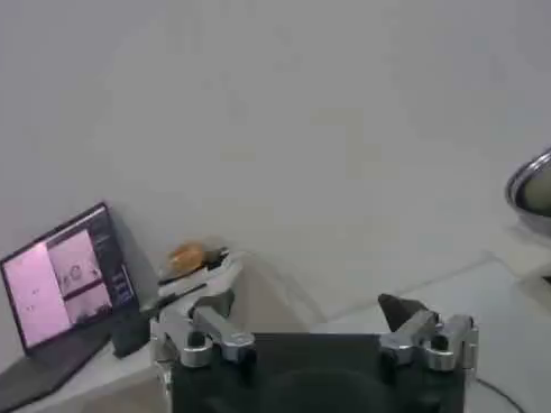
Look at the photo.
Input: Tell me the distance between the camera and the surface at x=209, y=31. I need it in millimetres.
Output: 705
Input: Length of the straight line joining the surface at x=354, y=194 and the surface at x=209, y=31 (millimetres)?
Output: 415
Input: Estimate, in the real 3D scene, the distance from the surface at x=332, y=281 to the surface at x=522, y=113. I need it in millimetres.
Output: 464
Input: Which one's nearer, the surface at x=522, y=113 or the surface at x=332, y=281?
Output: surface at x=522, y=113
Input: How far is the surface at x=354, y=194 from where the picture was taken (millimetres)?
Output: 717
Input: distance camera the surface at x=100, y=368
I need it in millimetres.
Output: 577
Input: Estimate depth: the surface at x=536, y=146. I need it in millimetres.
Output: 611
Input: Not the pixel distance, the real one: how far is the surface at x=89, y=85 from the surface at x=100, y=368 (millimetres)?
Output: 564
